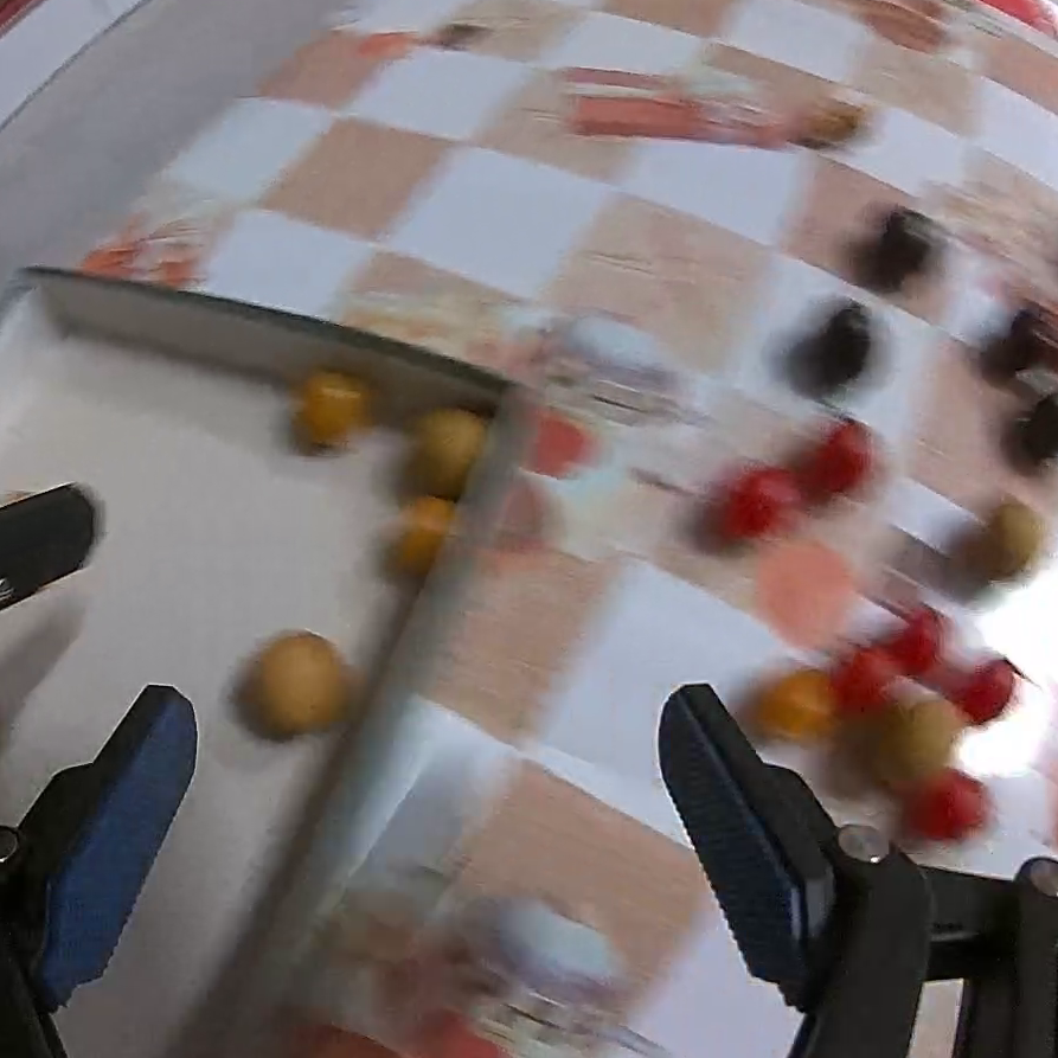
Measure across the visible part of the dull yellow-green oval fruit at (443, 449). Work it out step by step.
Physical size ≈ 2.5 cm
Edges: (425, 492), (461, 409)
Size in the image = √((461 − 425)² + (492 − 409)²) = 90 px
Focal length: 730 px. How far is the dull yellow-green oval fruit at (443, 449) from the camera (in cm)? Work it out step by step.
Distance from the camera = focal length × physical size / size in the image = 730 × 2.5 / 90 = 20.3 cm
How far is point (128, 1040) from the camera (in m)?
0.162
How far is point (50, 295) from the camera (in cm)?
25.8
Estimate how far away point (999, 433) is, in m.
0.187
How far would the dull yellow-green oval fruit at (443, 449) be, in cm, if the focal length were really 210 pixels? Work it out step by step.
Distance from the camera = focal length × physical size / size in the image = 210 × 2.5 / 90 = 5.8 cm
